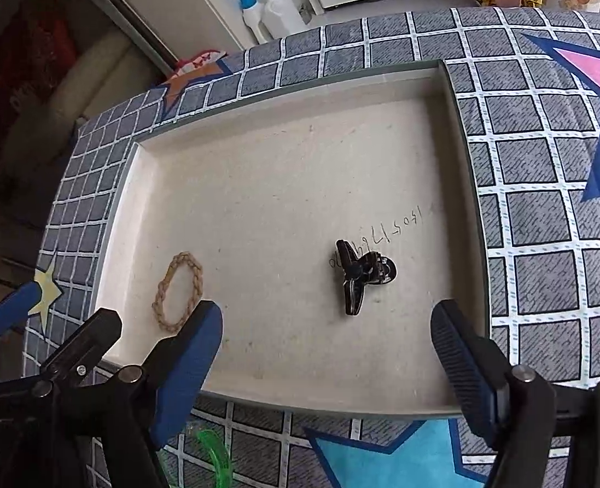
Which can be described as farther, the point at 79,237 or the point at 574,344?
the point at 79,237

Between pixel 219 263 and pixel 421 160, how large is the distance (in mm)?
159

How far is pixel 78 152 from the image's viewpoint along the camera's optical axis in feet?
1.46

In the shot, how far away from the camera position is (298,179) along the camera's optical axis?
238 mm

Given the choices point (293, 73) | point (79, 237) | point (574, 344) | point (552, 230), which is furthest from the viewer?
point (79, 237)

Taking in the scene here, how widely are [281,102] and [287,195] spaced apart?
0.07m

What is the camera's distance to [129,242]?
293 millimetres

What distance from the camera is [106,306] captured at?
26.2 centimetres

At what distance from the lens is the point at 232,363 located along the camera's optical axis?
0.700ft

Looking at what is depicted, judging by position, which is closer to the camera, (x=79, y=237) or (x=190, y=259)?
(x=190, y=259)

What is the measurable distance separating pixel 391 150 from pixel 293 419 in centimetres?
18.6

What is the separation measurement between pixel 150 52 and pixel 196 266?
48.72 inches

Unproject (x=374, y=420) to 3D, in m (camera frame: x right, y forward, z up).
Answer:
(0.040, 0.169, -0.101)

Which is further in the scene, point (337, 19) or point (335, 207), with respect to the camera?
point (337, 19)

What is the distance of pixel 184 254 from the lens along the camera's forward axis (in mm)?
258

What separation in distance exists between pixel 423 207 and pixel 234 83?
0.770 feet

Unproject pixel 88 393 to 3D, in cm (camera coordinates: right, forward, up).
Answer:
(-5.7, 7.1, -4.1)

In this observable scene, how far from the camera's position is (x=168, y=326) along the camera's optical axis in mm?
245

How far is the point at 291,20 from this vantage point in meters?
1.08

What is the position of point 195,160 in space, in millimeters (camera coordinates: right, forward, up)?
(-98, 297, 77)

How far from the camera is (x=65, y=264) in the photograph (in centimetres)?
35.7

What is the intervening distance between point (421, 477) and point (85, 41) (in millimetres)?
1723

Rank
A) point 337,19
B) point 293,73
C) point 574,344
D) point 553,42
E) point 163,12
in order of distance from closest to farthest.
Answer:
1. point 574,344
2. point 553,42
3. point 293,73
4. point 163,12
5. point 337,19
